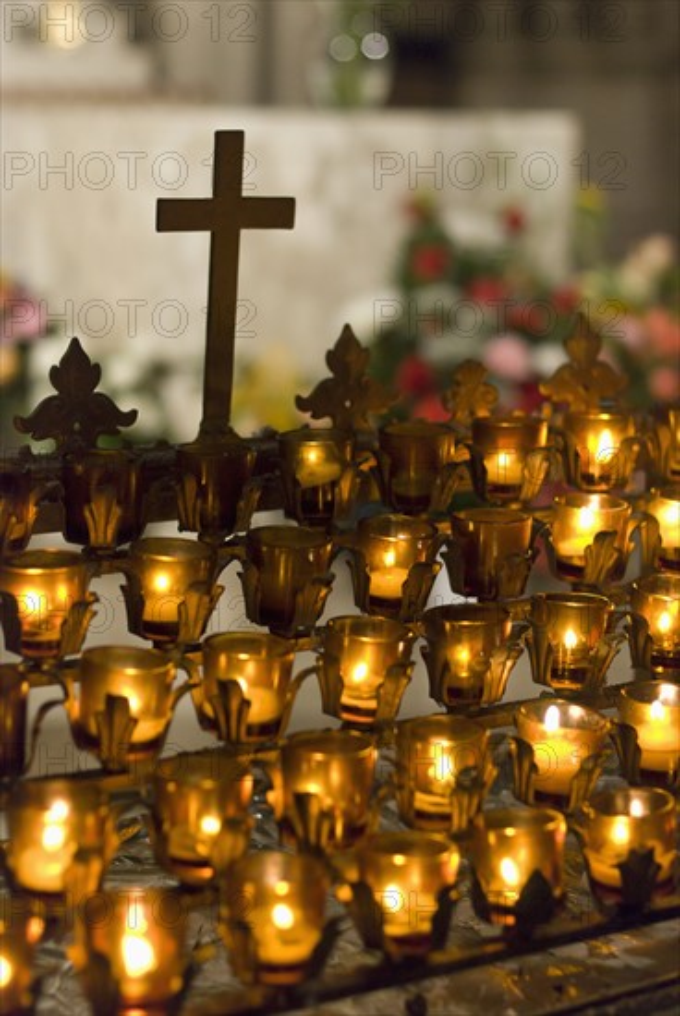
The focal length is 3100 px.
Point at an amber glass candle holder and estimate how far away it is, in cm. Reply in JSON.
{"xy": [274, 917], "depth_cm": 156.7}
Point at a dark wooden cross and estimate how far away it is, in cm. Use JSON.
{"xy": [222, 261], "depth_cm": 198.2}
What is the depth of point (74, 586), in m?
1.754
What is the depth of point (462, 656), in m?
1.798
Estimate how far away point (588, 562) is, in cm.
193.4
